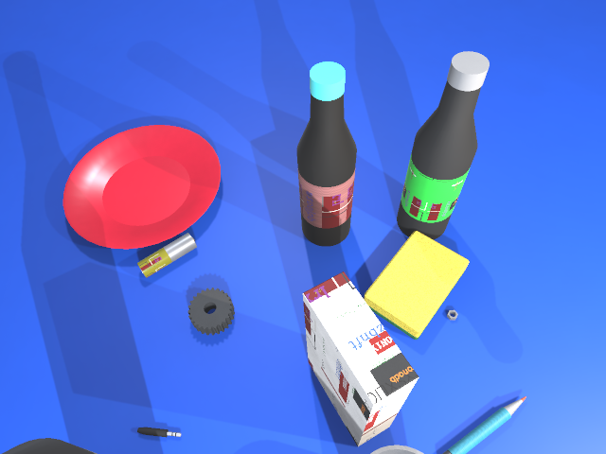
true distance pixel (91, 109) to the battery @ (167, 254): 33 cm
true distance the sponge @ (415, 284) to pixel (83, 124): 54 cm
true distance the box @ (355, 358) to the plug @ (157, 432): 24 cm
true distance pixel (325, 138) to pixel (343, 406): 24 cm
true distance pixel (208, 84) to pixel (142, 225): 28 cm
the battery @ (167, 254) observed depth: 55 cm
